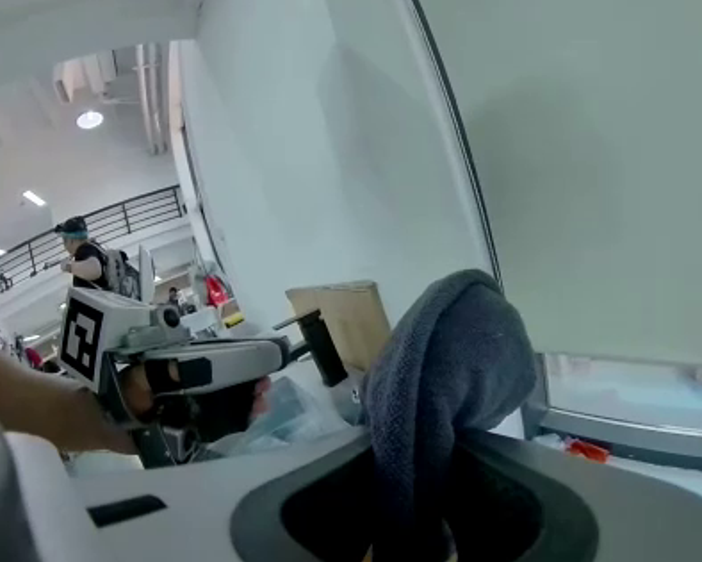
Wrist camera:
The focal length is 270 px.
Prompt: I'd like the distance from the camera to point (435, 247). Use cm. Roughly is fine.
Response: 49

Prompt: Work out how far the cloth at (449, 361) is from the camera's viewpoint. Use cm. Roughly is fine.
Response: 9

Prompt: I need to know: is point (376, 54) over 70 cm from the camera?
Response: No.

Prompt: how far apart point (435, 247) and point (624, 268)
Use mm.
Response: 336

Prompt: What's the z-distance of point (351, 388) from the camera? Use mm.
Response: 557

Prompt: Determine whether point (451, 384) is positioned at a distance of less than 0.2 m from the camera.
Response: Yes.

